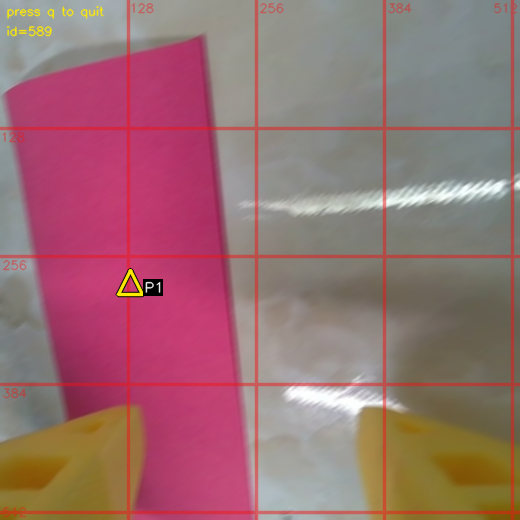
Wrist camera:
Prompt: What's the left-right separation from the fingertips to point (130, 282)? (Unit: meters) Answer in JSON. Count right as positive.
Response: {"right_m": -0.041}

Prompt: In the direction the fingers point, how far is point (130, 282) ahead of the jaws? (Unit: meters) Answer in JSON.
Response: {"value_m": 0.062}

